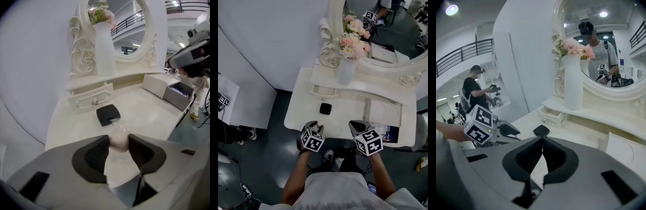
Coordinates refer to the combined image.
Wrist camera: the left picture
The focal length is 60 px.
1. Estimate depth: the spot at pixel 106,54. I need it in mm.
226 mm
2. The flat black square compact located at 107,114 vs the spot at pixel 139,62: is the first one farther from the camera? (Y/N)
N
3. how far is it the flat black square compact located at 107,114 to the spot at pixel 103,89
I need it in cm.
9 cm
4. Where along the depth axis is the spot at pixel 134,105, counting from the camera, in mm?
230 mm
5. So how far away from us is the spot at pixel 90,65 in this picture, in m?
0.30 m
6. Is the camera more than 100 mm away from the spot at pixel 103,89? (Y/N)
Y
